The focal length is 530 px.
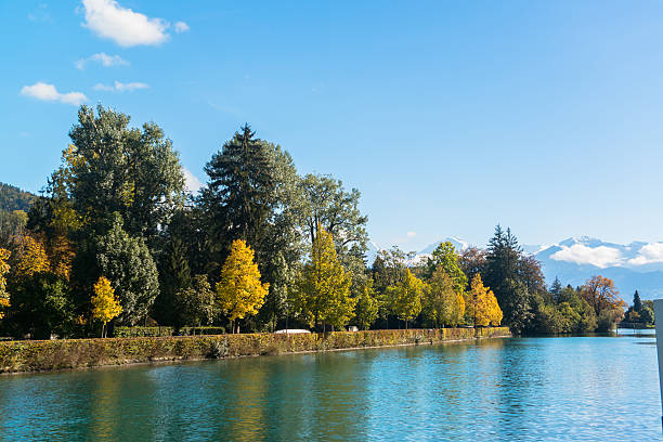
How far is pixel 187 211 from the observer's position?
62.8 m

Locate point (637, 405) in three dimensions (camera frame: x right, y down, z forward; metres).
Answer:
(14.12, 8.52, 24.62)

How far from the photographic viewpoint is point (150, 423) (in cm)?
2009

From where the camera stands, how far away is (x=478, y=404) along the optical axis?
24.6m

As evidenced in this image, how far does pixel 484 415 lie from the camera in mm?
22078

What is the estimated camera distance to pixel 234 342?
161 ft

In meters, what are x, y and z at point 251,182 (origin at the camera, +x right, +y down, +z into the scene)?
(-9.28, -4.48, 62.19)

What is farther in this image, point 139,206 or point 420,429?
point 139,206

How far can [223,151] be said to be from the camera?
66750 mm

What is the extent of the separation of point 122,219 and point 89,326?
36.6 feet

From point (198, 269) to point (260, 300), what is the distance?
33.8 ft

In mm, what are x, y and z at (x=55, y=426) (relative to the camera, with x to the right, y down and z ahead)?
(-10049, 7483, 19453)

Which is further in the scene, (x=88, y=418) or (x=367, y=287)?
(x=367, y=287)

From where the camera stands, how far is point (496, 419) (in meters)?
21.2

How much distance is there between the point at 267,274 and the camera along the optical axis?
6188 cm

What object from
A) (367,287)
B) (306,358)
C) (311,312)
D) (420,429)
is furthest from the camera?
(367,287)

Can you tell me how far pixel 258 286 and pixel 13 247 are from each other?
2419cm

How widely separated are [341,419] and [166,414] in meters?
7.17

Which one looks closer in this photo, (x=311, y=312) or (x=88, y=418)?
(x=88, y=418)

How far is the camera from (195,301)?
50938 millimetres

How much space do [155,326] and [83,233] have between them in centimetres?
1235

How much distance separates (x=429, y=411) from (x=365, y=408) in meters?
2.74

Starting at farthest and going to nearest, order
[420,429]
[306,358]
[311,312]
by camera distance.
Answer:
[311,312], [306,358], [420,429]
